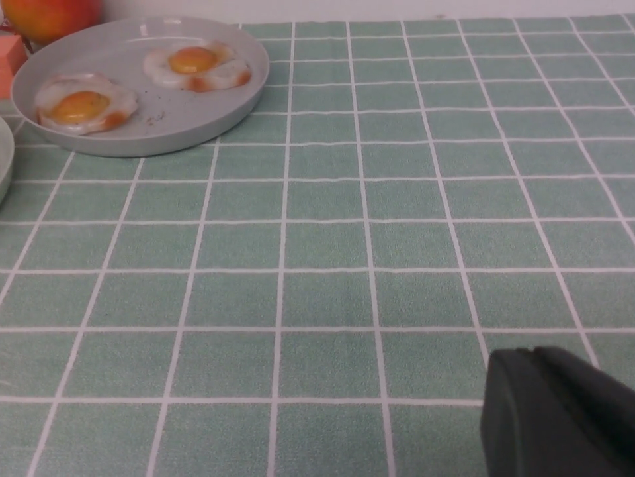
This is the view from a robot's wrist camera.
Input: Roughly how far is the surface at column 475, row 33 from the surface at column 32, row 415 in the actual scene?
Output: ~45.0 cm
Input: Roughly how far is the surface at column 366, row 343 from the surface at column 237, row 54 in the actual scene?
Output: ~29.3 cm
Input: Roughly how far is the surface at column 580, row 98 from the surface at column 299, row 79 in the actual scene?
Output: ~20.5 cm
